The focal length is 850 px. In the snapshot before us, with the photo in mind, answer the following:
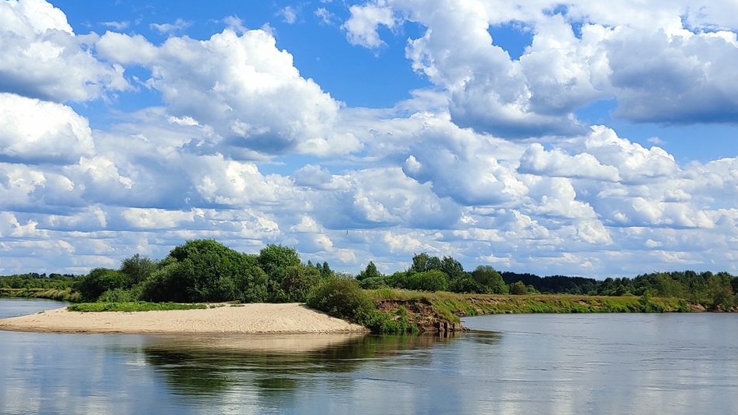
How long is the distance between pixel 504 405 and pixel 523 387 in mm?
4509

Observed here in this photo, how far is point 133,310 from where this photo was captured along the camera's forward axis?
205ft

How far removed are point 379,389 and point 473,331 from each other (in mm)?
37261

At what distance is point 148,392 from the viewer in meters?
21.6

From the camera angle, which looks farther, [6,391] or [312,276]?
[312,276]

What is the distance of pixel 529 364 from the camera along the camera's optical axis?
1306 inches

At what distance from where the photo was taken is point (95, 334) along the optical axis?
47.9 meters

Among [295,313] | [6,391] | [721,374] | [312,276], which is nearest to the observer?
[6,391]

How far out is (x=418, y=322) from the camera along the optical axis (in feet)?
198

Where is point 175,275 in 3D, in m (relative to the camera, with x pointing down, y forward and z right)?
(6.32, 75.98, -17.80)

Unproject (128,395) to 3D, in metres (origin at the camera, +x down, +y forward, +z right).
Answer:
(4.83, 20.87, -6.16)

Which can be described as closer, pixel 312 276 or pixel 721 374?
pixel 721 374

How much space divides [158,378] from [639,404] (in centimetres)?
1357

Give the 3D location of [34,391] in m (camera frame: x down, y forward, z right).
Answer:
(4.85, 21.21, -8.77)

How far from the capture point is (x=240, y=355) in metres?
35.3

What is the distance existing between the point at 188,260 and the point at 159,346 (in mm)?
36989

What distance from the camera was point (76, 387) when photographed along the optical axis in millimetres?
22520

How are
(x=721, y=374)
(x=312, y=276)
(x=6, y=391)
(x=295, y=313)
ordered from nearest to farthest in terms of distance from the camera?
1. (x=6, y=391)
2. (x=721, y=374)
3. (x=295, y=313)
4. (x=312, y=276)

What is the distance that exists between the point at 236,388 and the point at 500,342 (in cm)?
2671

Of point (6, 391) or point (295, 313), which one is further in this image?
point (295, 313)

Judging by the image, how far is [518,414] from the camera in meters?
19.1

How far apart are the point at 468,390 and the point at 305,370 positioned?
269 inches

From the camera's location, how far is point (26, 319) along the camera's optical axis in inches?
2172
